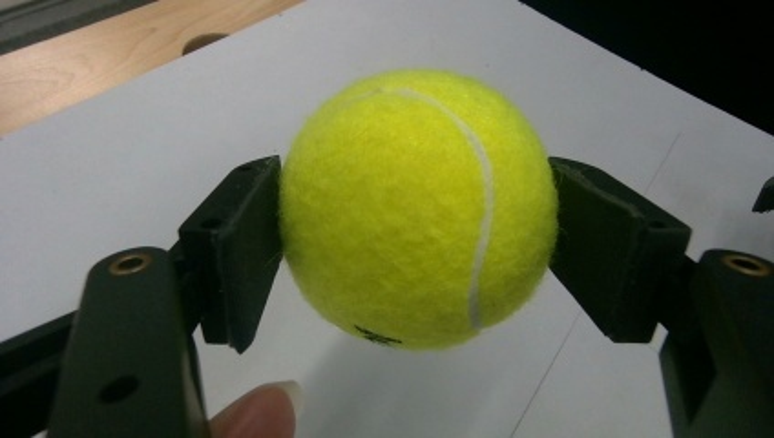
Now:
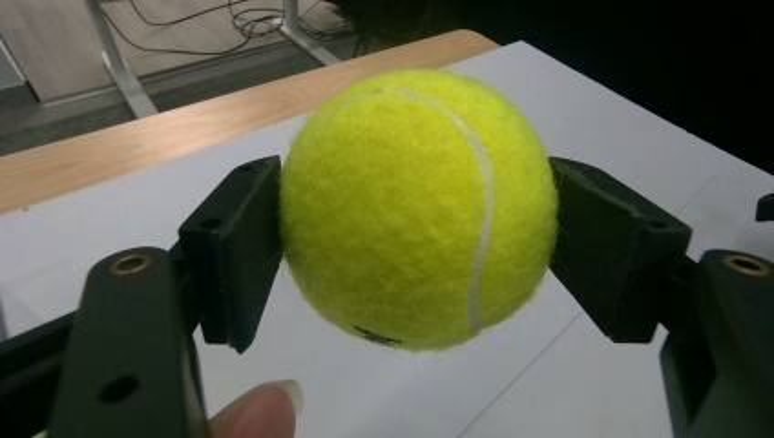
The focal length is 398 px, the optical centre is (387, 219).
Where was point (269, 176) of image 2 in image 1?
on the gripper
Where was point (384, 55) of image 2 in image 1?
out of view
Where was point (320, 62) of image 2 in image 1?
out of view
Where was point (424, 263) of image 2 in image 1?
moved
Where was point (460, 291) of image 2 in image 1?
moved
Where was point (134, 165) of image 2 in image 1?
out of view
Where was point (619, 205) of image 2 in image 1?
on the gripper
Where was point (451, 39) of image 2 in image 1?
out of view
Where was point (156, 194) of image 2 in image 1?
out of view
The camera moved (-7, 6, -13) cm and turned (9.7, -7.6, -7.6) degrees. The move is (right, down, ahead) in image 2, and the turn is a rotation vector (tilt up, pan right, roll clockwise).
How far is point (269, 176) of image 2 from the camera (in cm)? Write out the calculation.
Match in image 1: it moves with the camera, so can't triangulate
Depth by eye ≈ 9.8 cm
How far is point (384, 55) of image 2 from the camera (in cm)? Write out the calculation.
Match in image 1: out of view, so can't triangulate
Depth by eye ≈ 54.7 cm
